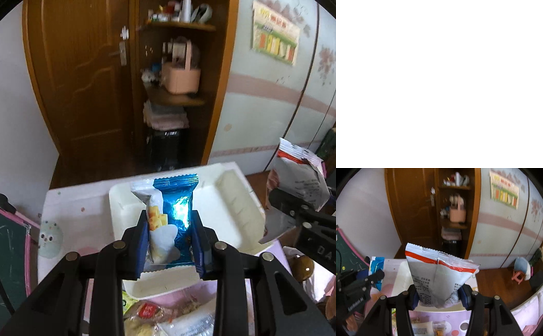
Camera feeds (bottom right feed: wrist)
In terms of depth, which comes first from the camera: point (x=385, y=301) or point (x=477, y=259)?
point (x=385, y=301)

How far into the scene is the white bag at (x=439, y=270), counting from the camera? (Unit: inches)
3 inches

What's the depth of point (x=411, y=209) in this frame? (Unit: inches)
44 inches

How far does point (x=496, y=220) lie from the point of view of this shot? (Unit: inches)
23 inches

